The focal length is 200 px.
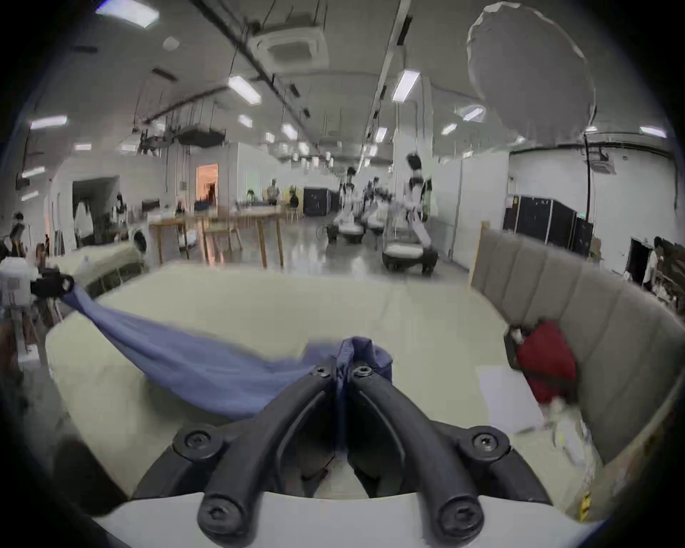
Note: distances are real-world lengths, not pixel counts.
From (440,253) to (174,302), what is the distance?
142.34 inches

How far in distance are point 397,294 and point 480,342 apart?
1.399 feet

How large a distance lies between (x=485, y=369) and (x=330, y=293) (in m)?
0.66

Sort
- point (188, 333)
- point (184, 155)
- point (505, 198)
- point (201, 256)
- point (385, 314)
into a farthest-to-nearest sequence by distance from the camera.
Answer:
1. point (184, 155)
2. point (201, 256)
3. point (505, 198)
4. point (385, 314)
5. point (188, 333)

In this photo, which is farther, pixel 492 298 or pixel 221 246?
pixel 221 246

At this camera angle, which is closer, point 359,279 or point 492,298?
point 492,298

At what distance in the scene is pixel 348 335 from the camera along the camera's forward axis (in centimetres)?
59.1

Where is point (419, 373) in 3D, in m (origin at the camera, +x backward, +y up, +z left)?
(-0.442, -0.246, -0.192)

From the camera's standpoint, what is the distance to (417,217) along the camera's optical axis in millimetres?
2324

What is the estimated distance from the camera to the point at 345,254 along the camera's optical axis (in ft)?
10.69

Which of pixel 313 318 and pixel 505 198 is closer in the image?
pixel 313 318

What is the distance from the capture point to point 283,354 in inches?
19.52

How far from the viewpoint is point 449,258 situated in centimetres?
308.4

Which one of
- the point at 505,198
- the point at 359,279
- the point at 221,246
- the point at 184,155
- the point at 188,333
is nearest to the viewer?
the point at 188,333

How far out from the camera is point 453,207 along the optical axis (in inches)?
114.22

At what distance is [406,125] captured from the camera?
4604mm

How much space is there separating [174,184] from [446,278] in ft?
28.54

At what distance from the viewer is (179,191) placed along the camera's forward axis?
5.51 meters

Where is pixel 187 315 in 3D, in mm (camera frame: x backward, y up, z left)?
(-602, -153, 578)

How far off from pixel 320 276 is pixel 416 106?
248.28 inches

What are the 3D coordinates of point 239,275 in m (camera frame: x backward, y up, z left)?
(-1.013, -0.004, 0.563)

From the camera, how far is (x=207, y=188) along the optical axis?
19.555 feet

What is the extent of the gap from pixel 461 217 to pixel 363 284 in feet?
8.61
